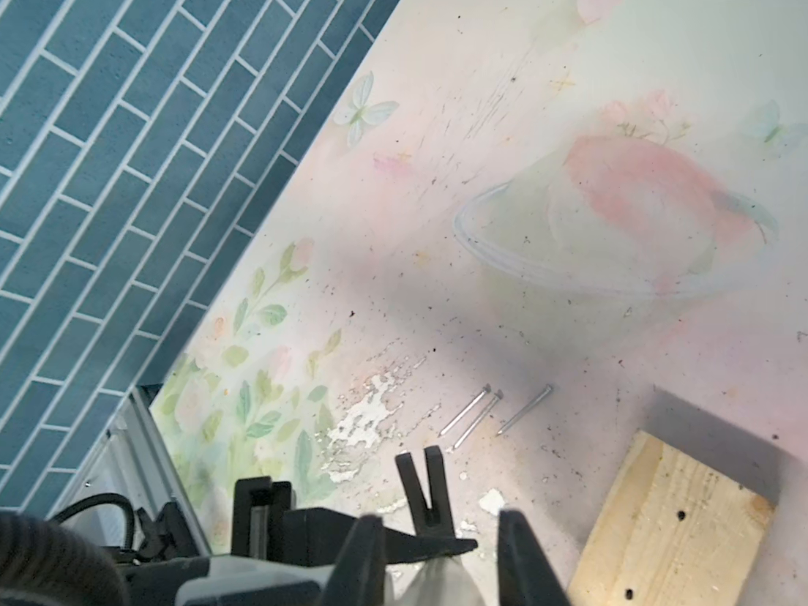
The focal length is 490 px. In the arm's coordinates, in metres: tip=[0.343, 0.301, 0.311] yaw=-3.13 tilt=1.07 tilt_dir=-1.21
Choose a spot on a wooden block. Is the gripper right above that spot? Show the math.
Wooden block: at (682, 523)
Going straight down, the gripper lands at: (670, 546)
Error right in the image ≈ 0.008 m
Error up in the image ≈ 0.011 m
Image right, in the arm's axes = (cos(yaw), sin(yaw)) = (cos(-3.13), sin(-3.13)) = (-1.000, -0.012)
Image up, in the arm's axes = (-sin(yaw), cos(yaw)) = (0.012, -1.000)
Move = error right × image right + error up × image up = 0.008 × (-1.000, -0.012) + 0.011 × (0.012, -1.000) = (-0.008, -0.011) m
Goal = tip + move = (0.343, 0.301) + (-0.008, -0.011) = (0.335, 0.290) m
Length of the move = √((-0.008)² + (-0.011)²) = 0.014 m
Lined up (within 0.02 m)? 0.014 < 0.02, so yes
